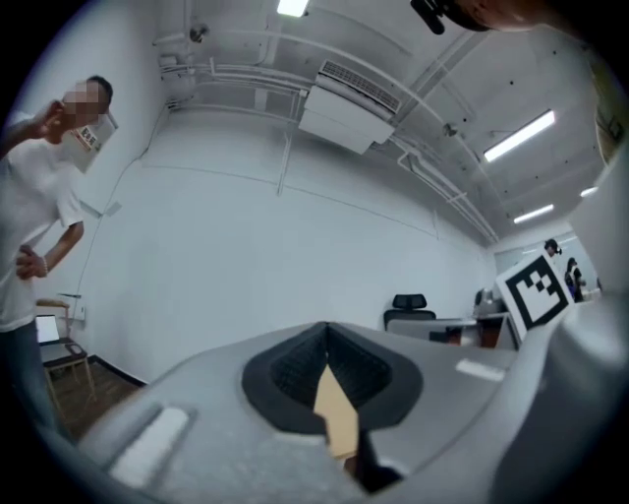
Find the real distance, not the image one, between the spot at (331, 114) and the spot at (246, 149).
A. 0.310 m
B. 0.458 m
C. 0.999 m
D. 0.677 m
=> C.
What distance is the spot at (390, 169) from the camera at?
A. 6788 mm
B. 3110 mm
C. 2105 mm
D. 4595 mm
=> C.
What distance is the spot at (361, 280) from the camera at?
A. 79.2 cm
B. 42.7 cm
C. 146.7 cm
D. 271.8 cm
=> C.
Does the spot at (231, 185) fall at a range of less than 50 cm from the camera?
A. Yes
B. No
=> B.
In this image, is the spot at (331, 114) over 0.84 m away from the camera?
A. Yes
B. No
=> A.
